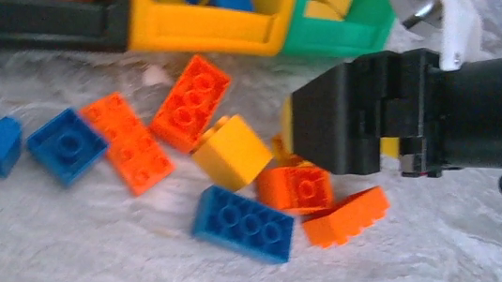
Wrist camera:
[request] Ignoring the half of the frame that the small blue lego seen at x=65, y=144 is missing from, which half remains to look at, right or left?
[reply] left
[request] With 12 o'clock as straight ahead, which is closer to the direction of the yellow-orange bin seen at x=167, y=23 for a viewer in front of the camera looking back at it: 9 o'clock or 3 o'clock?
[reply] 3 o'clock
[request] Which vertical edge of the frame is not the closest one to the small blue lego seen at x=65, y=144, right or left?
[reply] right
